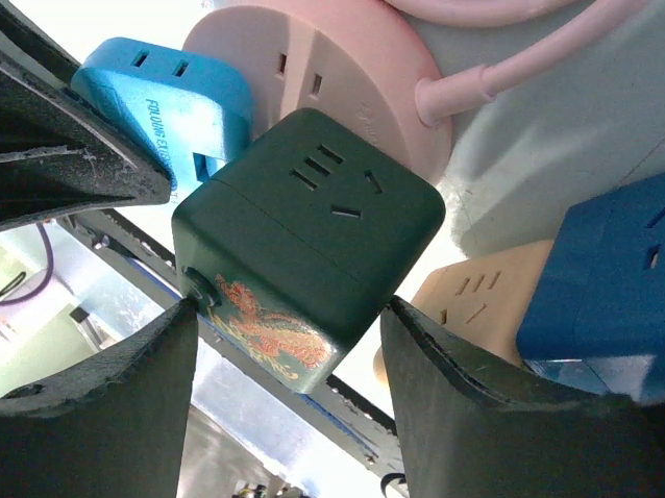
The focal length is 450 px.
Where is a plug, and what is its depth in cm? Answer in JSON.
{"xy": [170, 94], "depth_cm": 13.9}
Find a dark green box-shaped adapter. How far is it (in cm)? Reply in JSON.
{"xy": [305, 228], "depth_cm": 11.9}
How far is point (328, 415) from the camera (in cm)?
41.2
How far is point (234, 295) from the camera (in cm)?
12.3
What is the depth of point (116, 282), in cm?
56.0
